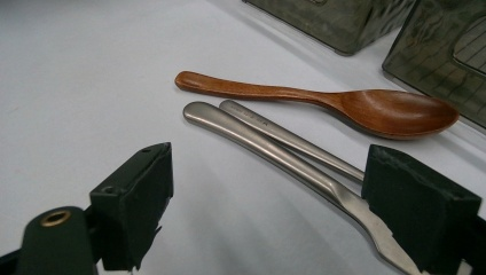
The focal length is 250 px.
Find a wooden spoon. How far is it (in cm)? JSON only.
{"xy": [321, 103], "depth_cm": 16.5}
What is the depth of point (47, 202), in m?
0.132
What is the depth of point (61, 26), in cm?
24.4
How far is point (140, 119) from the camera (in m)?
0.168
